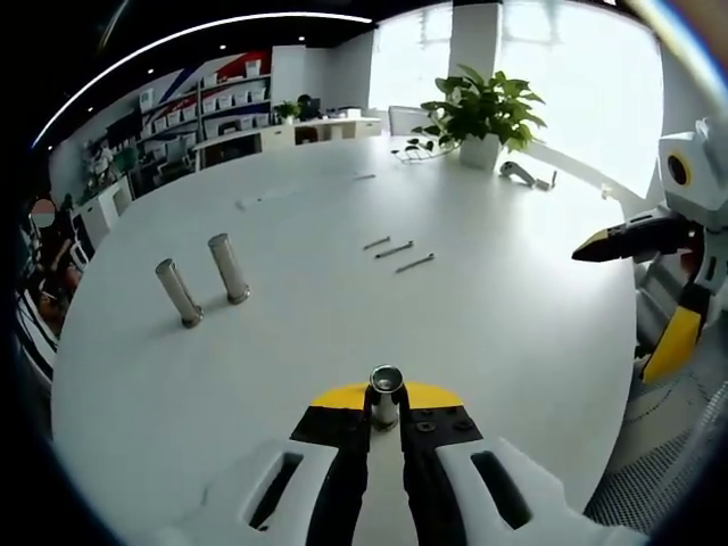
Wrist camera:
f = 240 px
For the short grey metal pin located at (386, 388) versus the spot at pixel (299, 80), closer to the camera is the short grey metal pin located at (386, 388).
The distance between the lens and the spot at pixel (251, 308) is 19.9 centimeters.
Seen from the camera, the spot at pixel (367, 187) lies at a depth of 44.6 centimeters.
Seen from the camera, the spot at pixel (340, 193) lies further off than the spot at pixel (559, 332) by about 22.2 centimeters.
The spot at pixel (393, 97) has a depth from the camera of 298.4 centimeters.
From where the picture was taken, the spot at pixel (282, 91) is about 360.0 centimeters away.
